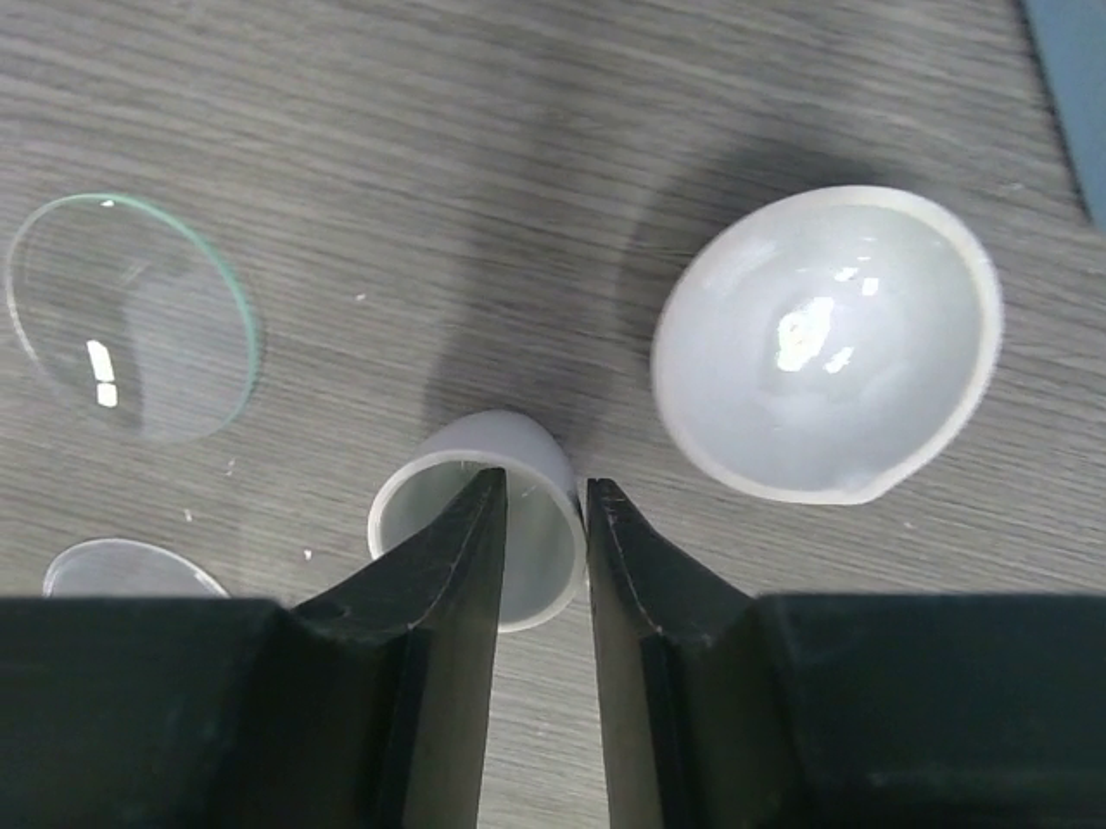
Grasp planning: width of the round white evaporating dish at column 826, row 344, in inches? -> 2.6 in
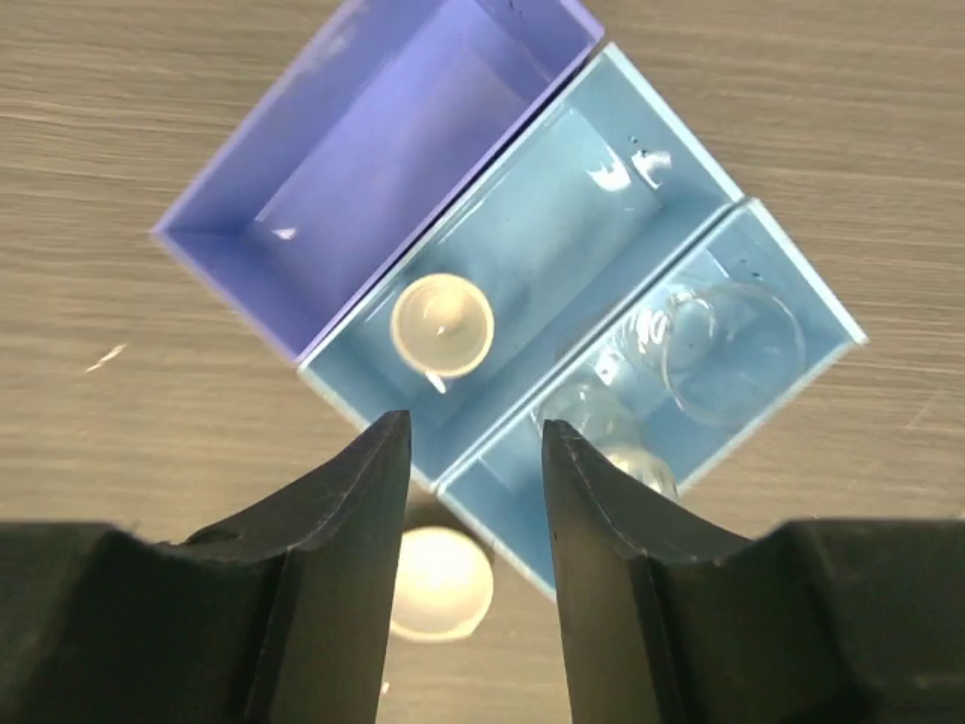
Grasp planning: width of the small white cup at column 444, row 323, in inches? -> 1.8 in
